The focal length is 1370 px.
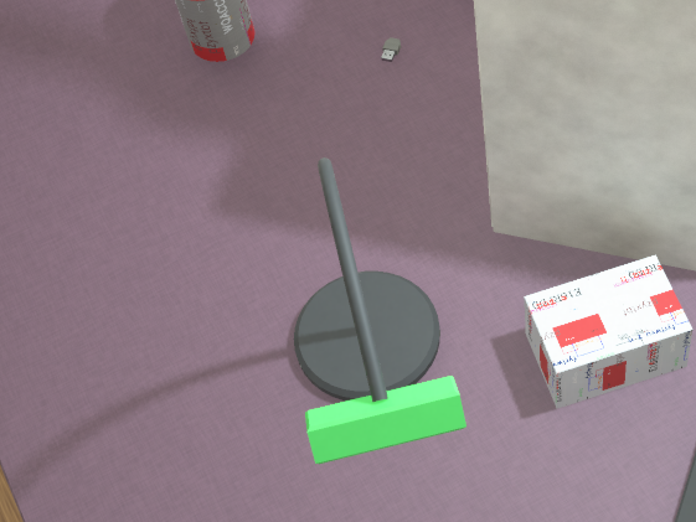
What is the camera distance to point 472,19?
1.490m

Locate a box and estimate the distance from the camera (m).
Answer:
(607, 331), 1.182 m

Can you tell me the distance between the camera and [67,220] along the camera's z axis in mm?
1413

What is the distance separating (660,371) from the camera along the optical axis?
4.006 feet

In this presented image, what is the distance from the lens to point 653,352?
3.894 ft

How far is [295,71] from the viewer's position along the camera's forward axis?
148.2 cm

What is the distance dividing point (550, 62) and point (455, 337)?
0.980 ft

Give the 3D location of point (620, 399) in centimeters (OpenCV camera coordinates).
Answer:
(24.5, 12.5, 122.1)

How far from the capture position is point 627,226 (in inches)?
49.48

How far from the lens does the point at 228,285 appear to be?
1.343 m

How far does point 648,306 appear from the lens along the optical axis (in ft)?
3.903

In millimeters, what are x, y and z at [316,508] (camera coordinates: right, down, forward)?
(-27, 217, 1204)
